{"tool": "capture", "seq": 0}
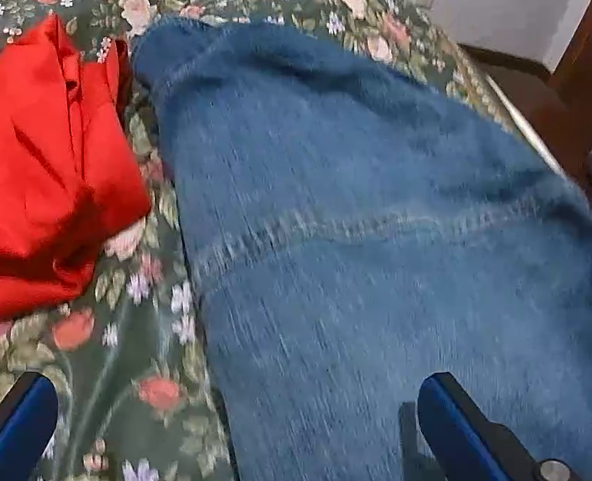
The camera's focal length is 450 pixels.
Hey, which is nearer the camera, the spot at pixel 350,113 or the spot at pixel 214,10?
the spot at pixel 350,113
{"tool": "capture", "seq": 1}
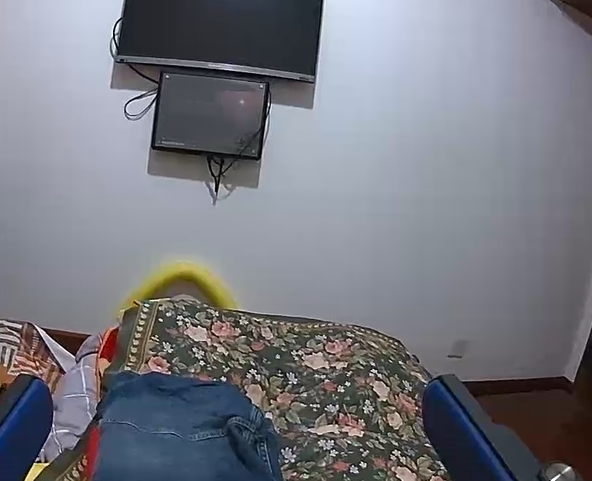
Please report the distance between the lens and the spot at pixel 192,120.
1.509 metres
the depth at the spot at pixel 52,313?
1.608 metres
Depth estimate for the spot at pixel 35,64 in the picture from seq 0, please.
0.245 metres
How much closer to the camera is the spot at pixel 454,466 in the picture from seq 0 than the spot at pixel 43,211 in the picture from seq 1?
1.445 metres
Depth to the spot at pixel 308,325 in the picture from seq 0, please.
0.142 metres
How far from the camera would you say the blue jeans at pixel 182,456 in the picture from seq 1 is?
0.487 metres
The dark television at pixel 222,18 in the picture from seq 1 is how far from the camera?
1.466 metres
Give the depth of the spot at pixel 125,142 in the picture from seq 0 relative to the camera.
0.253 metres
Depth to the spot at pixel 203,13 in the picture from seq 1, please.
1.450 metres
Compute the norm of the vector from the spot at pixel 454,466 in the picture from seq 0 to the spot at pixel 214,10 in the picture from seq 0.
0.475 metres
